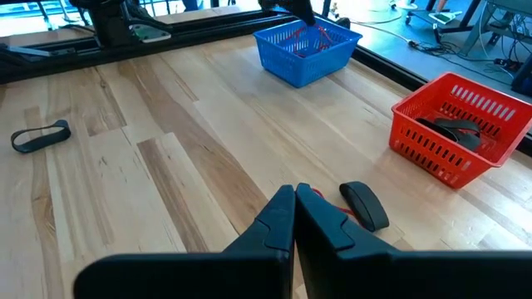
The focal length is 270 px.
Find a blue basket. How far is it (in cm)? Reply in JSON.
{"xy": [293, 55], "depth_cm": 38.4}
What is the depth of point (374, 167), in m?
0.311
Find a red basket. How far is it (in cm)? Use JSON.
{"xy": [453, 98], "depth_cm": 37.3}
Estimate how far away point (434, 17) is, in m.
2.956
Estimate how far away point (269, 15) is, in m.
0.614
